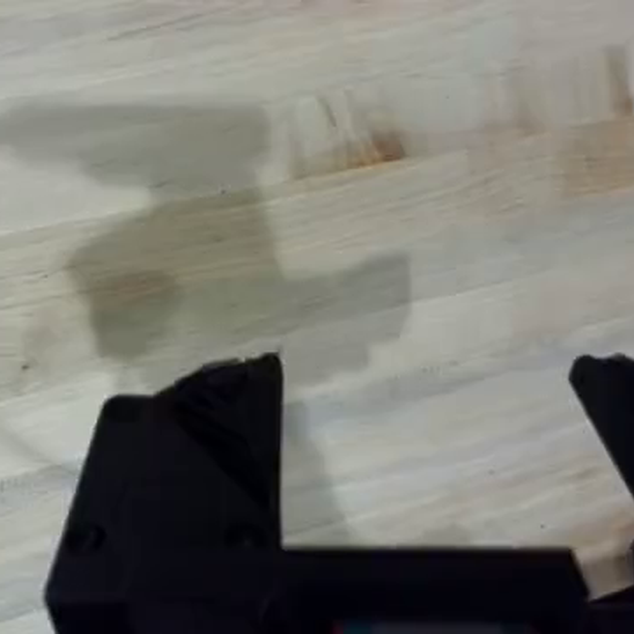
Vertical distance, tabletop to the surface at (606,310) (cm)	0.0
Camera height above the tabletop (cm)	38.4
